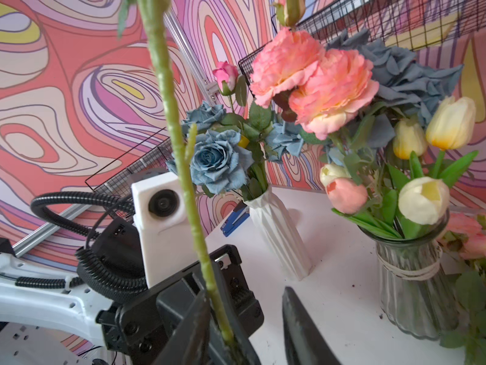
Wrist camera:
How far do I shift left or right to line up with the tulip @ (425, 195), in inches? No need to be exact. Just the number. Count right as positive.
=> +5
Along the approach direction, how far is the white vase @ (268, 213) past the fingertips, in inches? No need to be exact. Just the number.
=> 12
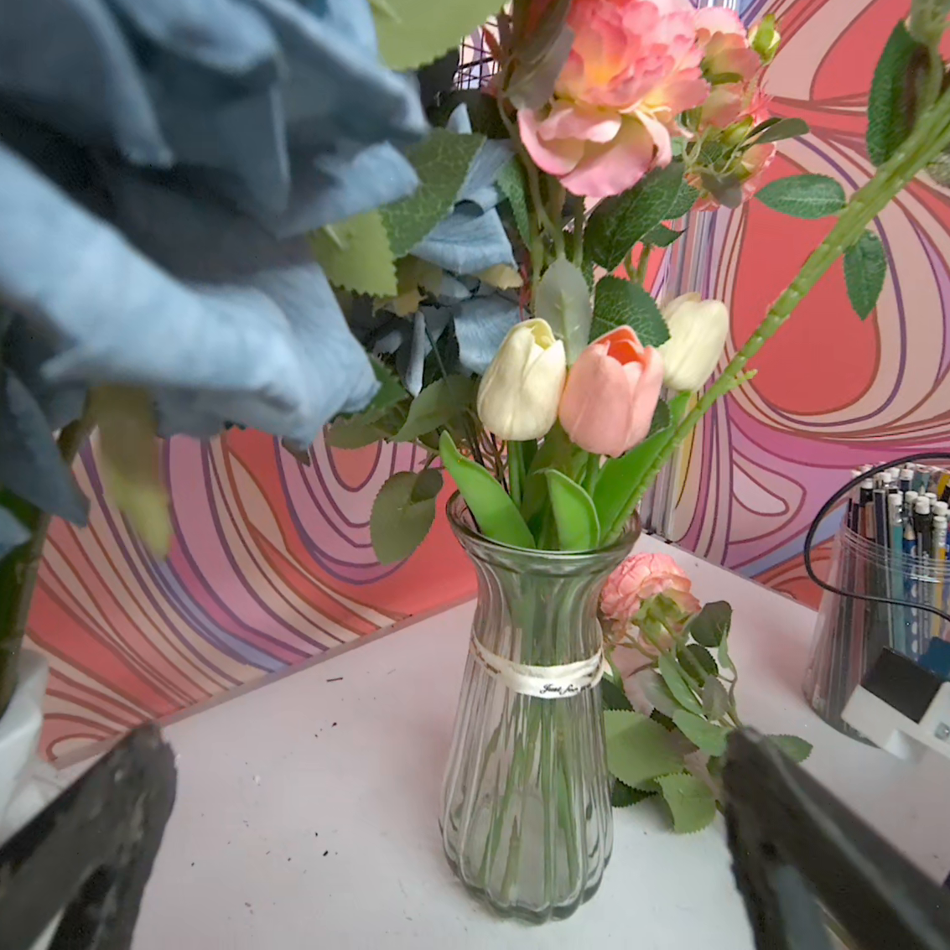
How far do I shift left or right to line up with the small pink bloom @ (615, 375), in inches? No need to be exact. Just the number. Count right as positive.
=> +2
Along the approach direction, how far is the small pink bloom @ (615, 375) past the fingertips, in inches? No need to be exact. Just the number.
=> 5
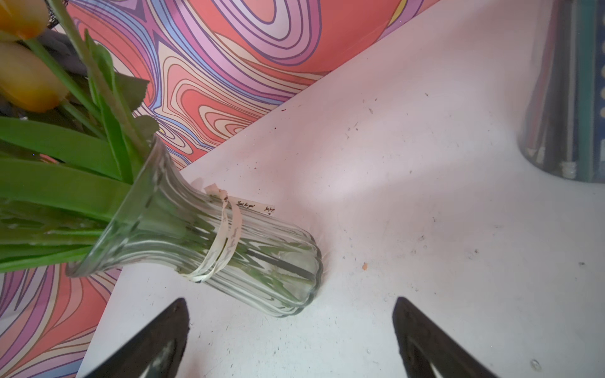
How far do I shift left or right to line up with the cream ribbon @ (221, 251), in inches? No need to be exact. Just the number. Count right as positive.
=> -2
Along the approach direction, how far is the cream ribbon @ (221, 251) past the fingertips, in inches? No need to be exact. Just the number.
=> 3
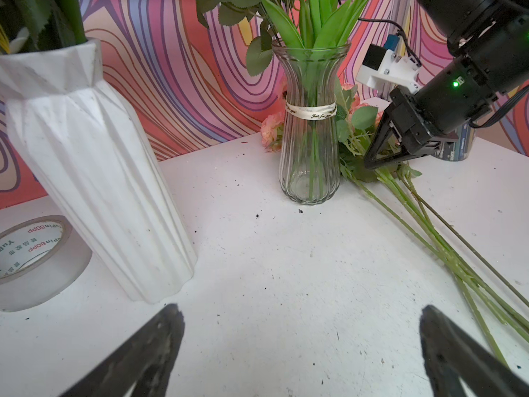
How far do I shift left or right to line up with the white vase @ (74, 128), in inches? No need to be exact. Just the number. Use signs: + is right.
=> -6
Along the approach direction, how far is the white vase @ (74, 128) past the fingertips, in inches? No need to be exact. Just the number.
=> 4
